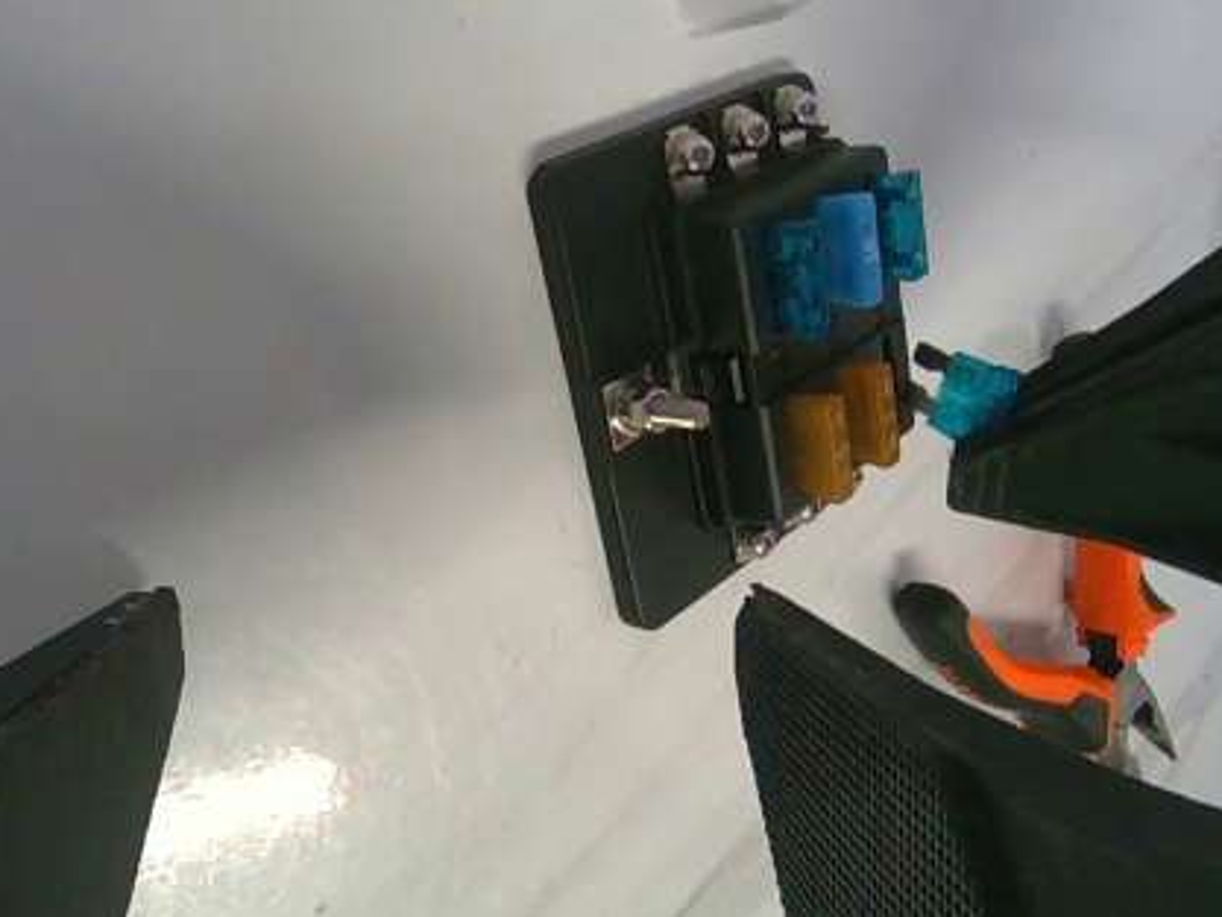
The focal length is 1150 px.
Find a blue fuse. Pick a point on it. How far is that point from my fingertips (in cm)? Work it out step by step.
Where the fingertips would meet: at (407, 606), depth: about 15.0 cm
Blue fuse: at (848, 215), depth: about 18.8 cm
Ahead = object depth - fingertip depth = 18.8 - 15.0 = 3.8 cm
Right of the fingertips: about 7.1 cm
Down from the fingertips: about -6.0 cm
Distance = sqrt(ahead^2 + right^2 + down^2) = sqrt(3.8^2 + 7.1^2 + (-6.0)^2) = 10.0 cm
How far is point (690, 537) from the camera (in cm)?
21.1
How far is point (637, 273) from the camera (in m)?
0.192
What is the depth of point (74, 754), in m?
0.114
